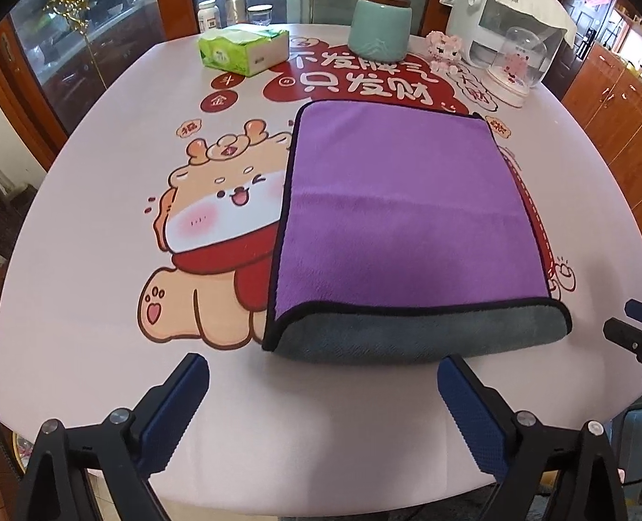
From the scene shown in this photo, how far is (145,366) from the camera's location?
0.638 feet

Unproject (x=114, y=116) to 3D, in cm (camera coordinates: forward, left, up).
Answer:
(35.0, 35.2, 25.4)

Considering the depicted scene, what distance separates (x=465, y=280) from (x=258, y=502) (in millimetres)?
257

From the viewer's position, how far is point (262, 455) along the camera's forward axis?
173 millimetres

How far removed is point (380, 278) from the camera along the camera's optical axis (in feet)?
0.772

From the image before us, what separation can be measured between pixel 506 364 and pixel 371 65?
0.501 m

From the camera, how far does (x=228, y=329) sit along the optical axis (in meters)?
0.214

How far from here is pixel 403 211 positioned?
10.54 inches

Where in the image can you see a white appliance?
[503,3]

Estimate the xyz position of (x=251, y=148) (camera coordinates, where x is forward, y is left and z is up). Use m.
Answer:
(0.304, 0.079, 0.129)

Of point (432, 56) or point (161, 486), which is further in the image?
point (432, 56)

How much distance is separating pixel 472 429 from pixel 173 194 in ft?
1.031

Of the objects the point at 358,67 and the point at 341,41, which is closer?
the point at 358,67

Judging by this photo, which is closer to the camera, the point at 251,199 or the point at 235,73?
the point at 251,199

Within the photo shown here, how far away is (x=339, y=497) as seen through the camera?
0.525ft

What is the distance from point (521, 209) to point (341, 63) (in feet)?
1.242

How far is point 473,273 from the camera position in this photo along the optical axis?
0.243m

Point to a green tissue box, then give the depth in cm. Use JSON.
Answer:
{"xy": [242, 50], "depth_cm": 33.6}

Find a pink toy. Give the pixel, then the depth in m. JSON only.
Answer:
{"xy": [445, 48], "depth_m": 0.398}

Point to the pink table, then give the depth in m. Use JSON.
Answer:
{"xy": [88, 250], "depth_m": 0.238}

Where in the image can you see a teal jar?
(381, 31)

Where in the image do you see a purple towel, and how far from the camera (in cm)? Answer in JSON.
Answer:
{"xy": [408, 213], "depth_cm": 26.8}

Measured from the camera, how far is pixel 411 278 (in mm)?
237
